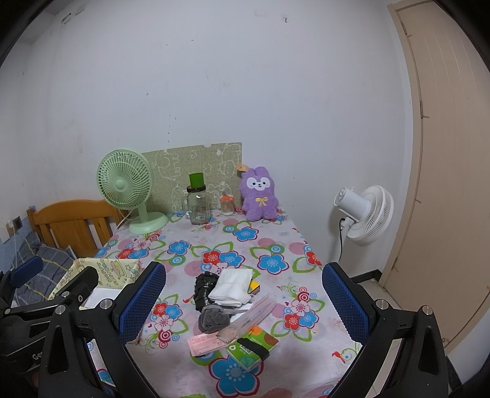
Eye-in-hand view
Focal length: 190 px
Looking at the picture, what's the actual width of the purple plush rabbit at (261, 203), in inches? 4.7 inches
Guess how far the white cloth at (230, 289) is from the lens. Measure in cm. 32.8 centimeters
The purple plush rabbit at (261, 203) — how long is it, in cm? 20.3 centimeters
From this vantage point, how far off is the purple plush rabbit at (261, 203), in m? 0.692 meters
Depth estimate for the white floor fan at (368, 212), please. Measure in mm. 686 millimeters
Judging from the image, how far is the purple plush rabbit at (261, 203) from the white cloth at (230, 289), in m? 0.411 meters
